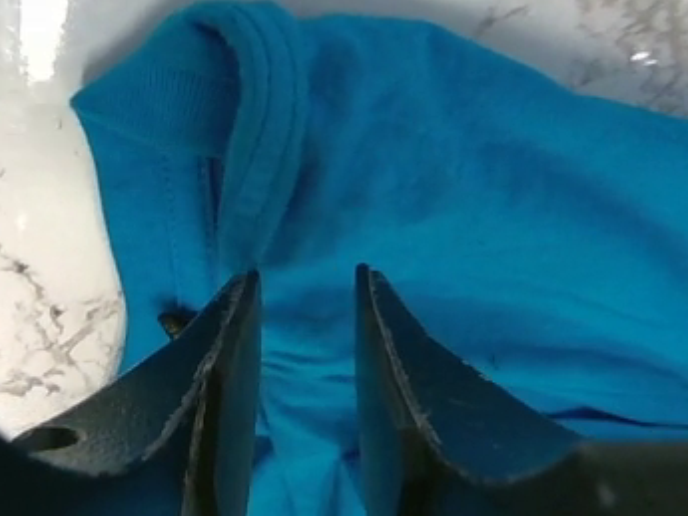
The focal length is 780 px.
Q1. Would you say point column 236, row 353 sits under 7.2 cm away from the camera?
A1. no

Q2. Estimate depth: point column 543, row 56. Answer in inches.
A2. approx. 6.0 in

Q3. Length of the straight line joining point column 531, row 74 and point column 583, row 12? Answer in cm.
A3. approx. 1.5 cm

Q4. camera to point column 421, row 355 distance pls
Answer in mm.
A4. approx. 106 mm

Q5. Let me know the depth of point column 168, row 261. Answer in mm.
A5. approx. 170 mm

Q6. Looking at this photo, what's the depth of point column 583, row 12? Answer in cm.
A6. approx. 14.6 cm

